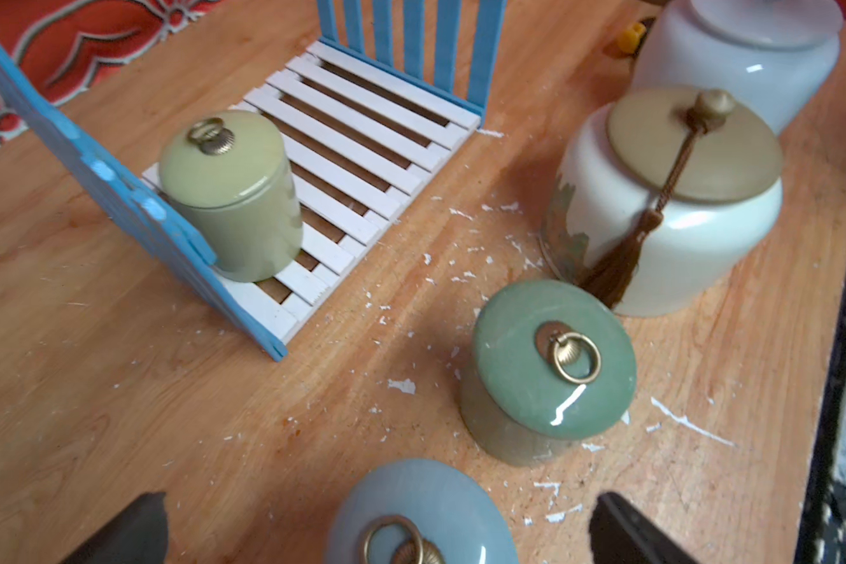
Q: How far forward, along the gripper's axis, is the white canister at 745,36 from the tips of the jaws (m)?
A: It's 0.275 meters.
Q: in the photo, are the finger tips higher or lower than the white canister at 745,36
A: The finger tips are lower in the photo.
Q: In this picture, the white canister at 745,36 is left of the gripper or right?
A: right
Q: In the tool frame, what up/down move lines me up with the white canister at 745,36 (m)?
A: It's 0.089 meters up.
